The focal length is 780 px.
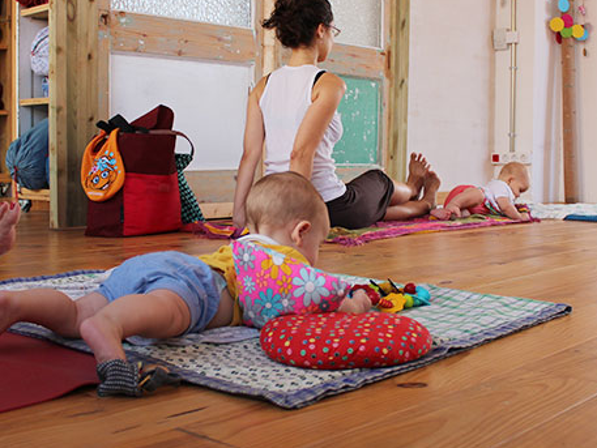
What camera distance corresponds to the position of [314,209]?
144 cm

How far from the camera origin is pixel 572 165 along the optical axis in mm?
5875

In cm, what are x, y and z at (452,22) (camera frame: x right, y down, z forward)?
(108, -141, 548)

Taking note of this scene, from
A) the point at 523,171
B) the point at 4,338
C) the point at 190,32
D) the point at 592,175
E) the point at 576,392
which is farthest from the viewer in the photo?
the point at 592,175

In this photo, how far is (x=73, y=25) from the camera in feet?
10.9

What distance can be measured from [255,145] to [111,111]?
847mm

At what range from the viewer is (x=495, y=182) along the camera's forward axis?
4.36 meters

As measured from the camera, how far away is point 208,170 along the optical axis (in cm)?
393

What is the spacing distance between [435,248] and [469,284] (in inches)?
31.8

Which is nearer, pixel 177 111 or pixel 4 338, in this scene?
pixel 4 338

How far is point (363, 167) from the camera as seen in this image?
4.69m

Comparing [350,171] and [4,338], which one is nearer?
[4,338]

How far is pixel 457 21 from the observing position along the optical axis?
553 centimetres

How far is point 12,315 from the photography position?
45.4 inches

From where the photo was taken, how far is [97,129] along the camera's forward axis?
11.3 ft

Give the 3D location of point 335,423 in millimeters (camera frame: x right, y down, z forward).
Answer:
(43, 235, 928)

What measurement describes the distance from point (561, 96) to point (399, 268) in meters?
4.16

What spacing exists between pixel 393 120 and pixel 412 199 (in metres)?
0.93

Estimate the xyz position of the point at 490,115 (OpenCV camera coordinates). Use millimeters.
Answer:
(1445, -818, 5912)

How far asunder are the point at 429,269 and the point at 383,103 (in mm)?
2640

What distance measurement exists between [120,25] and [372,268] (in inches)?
74.5

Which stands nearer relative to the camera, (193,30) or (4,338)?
(4,338)

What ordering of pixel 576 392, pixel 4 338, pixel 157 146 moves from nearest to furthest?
pixel 576 392 < pixel 4 338 < pixel 157 146
